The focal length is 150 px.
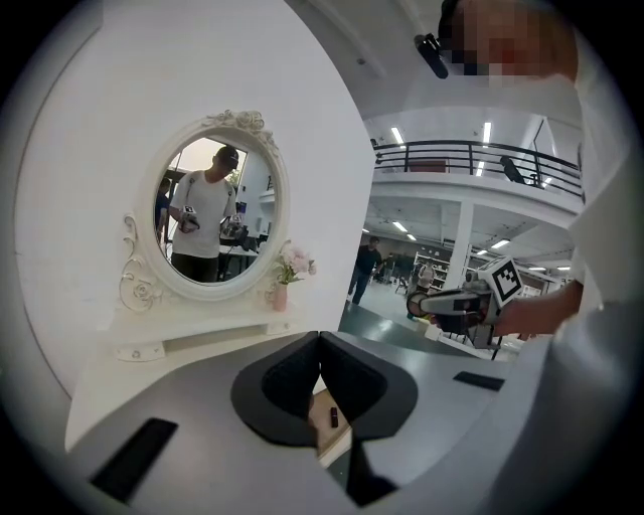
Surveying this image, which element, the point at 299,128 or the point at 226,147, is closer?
the point at 226,147

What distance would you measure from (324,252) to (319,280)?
168mm

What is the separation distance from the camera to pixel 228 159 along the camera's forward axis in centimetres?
42.9

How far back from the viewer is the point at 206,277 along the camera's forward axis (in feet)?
1.567

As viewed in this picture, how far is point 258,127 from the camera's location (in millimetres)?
420

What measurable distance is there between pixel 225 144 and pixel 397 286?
5057 mm

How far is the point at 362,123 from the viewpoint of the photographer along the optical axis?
0.922 meters

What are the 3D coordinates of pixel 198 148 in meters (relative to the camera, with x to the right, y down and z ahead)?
(-0.387, -0.353, 0.344)

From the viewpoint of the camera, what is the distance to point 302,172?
0.639m

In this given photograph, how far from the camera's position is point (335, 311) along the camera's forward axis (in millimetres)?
1178

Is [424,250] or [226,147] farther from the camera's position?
[424,250]

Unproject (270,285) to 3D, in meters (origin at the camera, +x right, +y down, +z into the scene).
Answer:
(-0.220, 0.117, 0.645)

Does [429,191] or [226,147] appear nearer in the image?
[226,147]

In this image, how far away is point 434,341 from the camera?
212.3cm

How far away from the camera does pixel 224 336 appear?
491 mm

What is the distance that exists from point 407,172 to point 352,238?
8.035 feet

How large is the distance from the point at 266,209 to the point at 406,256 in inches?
189.27

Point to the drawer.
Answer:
[334,418]
